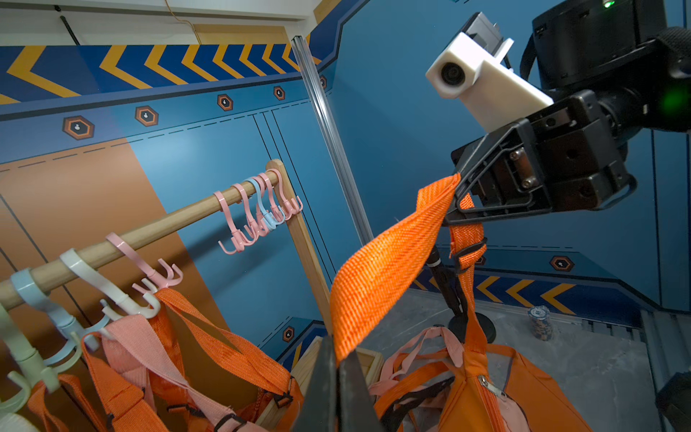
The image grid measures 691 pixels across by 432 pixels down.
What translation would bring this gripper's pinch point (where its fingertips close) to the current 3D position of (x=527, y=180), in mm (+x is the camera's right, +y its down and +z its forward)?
(136, -72, 79)

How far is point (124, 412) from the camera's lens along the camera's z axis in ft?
0.960

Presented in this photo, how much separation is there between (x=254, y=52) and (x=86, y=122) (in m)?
0.473

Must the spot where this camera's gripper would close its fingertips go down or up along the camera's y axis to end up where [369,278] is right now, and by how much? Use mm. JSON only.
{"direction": "up", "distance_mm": 24}

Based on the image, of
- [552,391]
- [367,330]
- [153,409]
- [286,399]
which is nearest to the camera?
[367,330]

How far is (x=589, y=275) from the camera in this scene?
59.0 centimetres

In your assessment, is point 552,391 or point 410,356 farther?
point 410,356

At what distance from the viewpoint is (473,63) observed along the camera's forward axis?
17.5cm

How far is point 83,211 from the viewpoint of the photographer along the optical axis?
1.571 feet

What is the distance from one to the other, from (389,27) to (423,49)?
115 mm

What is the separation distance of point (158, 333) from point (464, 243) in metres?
0.433

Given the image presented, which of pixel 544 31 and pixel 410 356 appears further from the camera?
pixel 410 356

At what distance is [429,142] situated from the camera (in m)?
0.714

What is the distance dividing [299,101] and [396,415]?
0.889m

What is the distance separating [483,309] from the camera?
0.727m

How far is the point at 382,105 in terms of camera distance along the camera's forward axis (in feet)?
2.518

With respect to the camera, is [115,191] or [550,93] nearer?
[550,93]

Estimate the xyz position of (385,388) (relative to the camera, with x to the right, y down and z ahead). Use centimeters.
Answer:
(10.8, 37.4, 54.7)

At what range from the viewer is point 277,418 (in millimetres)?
593

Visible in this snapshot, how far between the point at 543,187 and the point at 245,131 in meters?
0.722

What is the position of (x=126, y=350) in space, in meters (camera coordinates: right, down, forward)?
(-0.283, 0.174, 0.323)

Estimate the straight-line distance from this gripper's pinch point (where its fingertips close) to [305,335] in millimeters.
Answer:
810

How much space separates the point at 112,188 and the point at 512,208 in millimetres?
693

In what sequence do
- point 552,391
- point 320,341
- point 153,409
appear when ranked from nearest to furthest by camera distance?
point 153,409 → point 552,391 → point 320,341

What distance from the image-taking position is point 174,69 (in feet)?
1.978

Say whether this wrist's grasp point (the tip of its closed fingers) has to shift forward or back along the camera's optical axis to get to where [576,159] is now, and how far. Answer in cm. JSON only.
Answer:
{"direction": "forward", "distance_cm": 6.1}

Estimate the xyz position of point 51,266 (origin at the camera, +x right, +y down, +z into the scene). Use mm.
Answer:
(-324, 58, 273)
